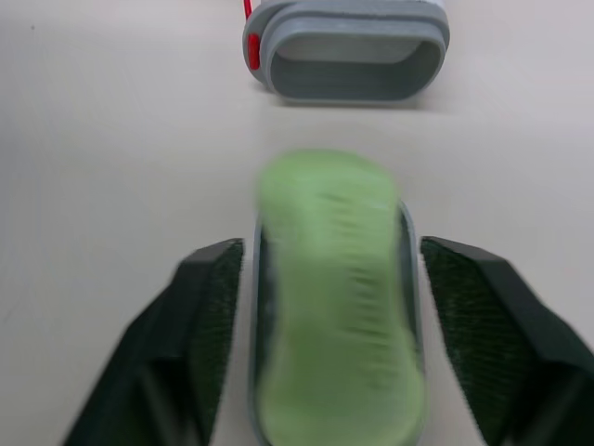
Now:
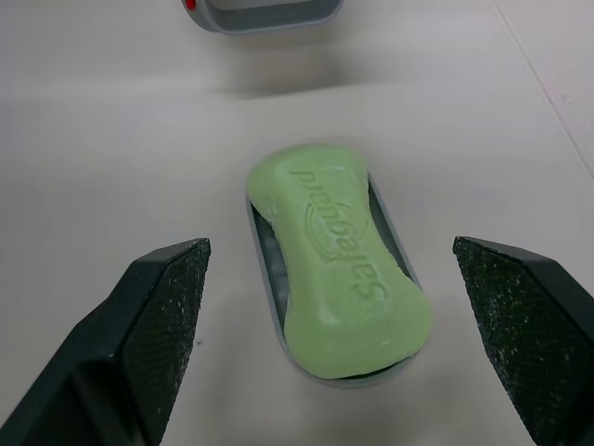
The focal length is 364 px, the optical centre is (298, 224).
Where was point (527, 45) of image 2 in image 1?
out of view
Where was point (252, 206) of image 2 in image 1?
moved
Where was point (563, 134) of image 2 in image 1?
out of view
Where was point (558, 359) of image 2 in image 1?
on the gripper
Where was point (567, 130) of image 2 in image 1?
out of view
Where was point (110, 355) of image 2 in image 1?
on the gripper
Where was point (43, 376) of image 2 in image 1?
on the gripper
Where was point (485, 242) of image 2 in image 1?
on the gripper
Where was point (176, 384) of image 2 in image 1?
on the gripper
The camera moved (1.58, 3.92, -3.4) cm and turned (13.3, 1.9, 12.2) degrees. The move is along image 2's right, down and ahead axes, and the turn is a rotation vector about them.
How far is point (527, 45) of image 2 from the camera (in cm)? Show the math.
Match in image 1: out of view, so can't triangulate
Depth ≈ 22.7 cm
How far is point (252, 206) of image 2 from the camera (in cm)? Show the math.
Match in image 1: it moved, so can't triangulate
Depth ≈ 15.8 cm
